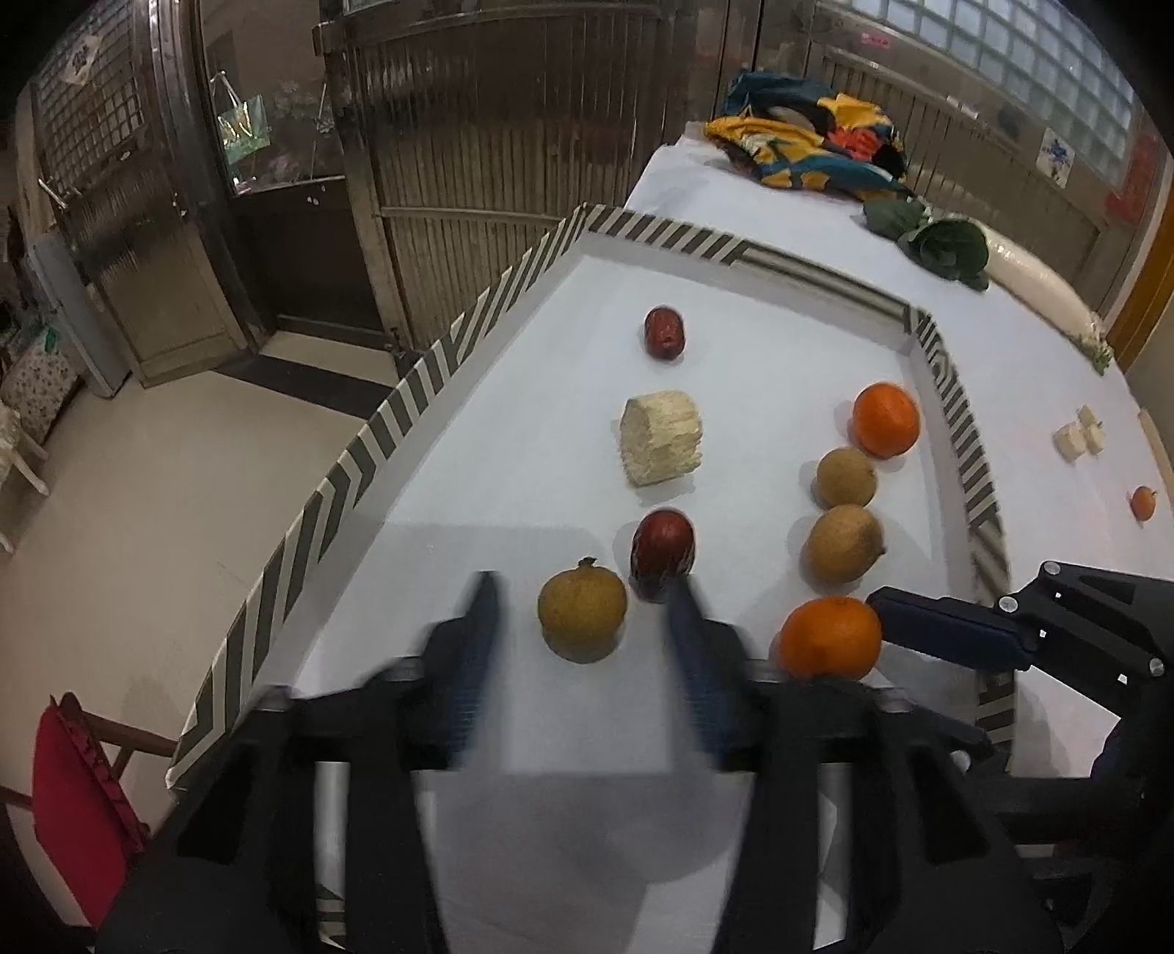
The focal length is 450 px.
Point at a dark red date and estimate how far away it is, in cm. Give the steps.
Location: (662, 552)
Edge pixels: (630, 555), (694, 555)
Size in the image = 694 − 630 = 64 px
Actual size ≈ 1.9 cm
Depth = focal length × actual size ÷ size in the image = 450 × 1.9 ÷ 64 = 13.4 cm
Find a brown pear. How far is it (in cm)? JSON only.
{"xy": [582, 618], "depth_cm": 11.4}
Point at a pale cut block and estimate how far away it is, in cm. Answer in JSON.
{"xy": [661, 439], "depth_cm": 14.4}
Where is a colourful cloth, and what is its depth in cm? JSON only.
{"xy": [808, 144], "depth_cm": 36.7}
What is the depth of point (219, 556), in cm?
93.5
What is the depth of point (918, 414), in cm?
16.1
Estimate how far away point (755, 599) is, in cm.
14.0
